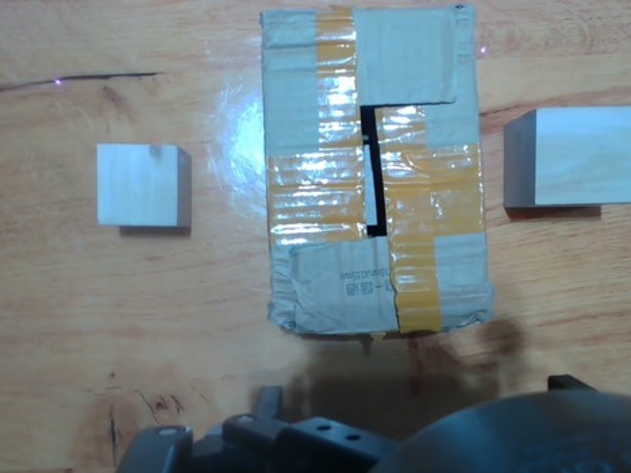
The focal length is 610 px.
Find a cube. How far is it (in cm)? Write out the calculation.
Position in the image: (570, 146)
Edges: (570, 107), (570, 204)
Size in pixels = 204 − 107 = 97 px
True size ≈ 5.8 cm
Depth = focal length × true size ÷ size in pixels = 610 × 5.8 ÷ 97 = 36.5 cm
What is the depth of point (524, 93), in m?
0.424
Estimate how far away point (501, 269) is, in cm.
42.7
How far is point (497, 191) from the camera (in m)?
0.426
